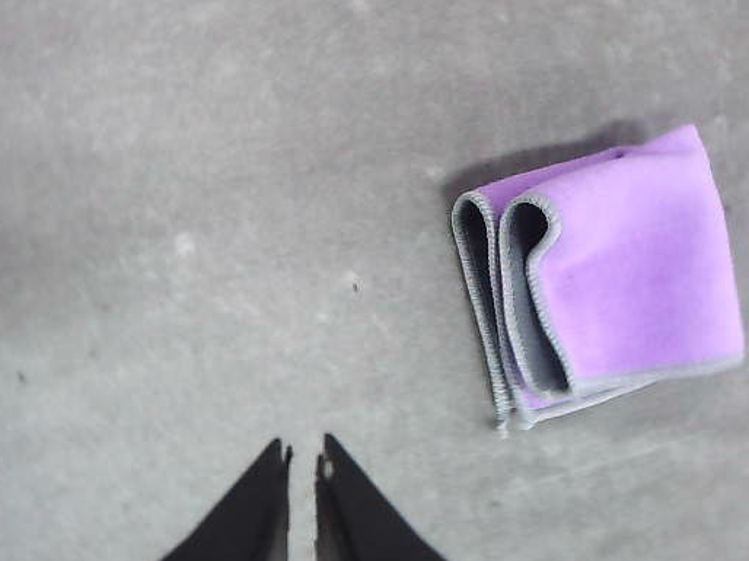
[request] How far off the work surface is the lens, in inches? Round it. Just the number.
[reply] 12
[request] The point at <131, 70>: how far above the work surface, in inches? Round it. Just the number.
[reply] 0
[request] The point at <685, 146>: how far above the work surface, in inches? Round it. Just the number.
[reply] 1
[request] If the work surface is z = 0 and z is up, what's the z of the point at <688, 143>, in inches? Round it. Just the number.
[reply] 1
